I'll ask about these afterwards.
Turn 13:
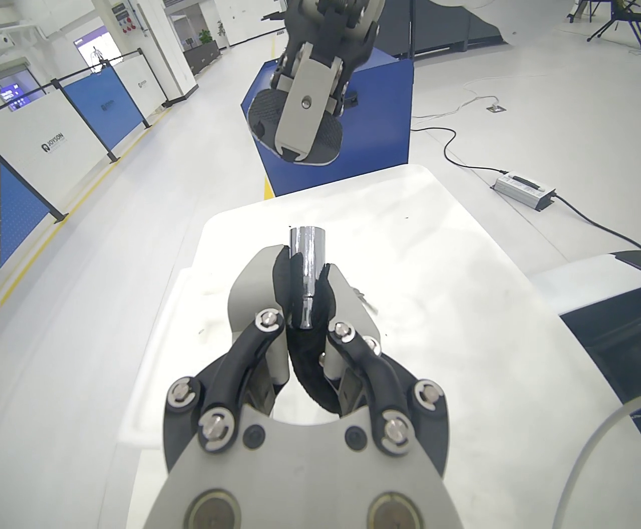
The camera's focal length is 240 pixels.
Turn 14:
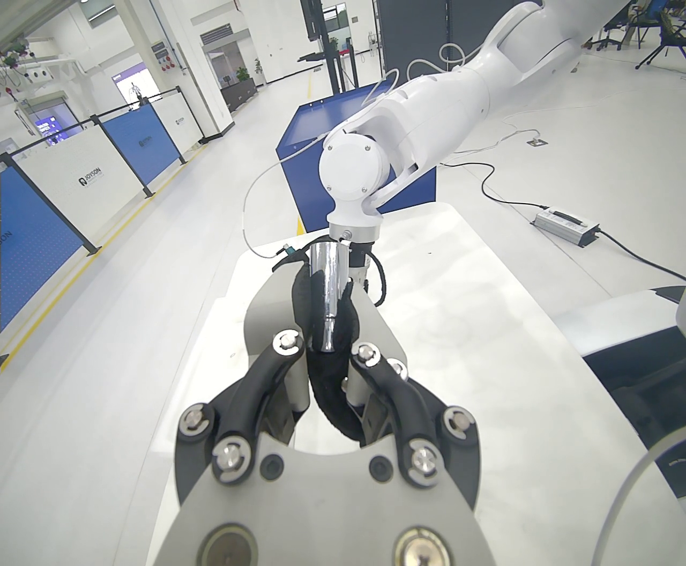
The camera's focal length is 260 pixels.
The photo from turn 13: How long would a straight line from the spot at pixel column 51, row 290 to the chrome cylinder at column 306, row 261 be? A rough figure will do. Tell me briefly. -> That's roughly 2.5 meters.
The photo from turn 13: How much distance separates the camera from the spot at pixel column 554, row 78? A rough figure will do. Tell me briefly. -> Approximately 2.1 meters.
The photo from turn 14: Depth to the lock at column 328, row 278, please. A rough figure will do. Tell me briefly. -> The camera is 0.1 meters from the lock at column 328, row 278.
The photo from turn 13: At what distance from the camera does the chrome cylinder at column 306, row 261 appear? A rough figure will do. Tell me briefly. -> I'd say 0.1 meters.
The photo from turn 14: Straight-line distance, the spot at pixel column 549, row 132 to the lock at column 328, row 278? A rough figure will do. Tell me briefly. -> Approximately 3.1 meters.
